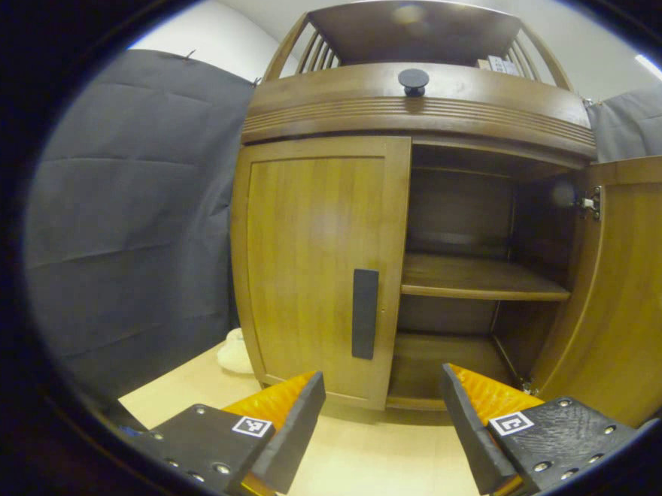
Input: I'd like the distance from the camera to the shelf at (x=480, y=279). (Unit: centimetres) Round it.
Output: 39 cm.
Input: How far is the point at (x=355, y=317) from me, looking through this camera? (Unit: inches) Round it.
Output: 14 in.
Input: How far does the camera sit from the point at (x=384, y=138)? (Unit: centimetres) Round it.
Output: 32 cm.
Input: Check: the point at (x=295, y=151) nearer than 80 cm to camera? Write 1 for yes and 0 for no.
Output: 1
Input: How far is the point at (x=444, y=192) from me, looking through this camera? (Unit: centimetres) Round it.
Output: 65 cm.
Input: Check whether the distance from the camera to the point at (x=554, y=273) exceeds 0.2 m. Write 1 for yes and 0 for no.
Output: 1
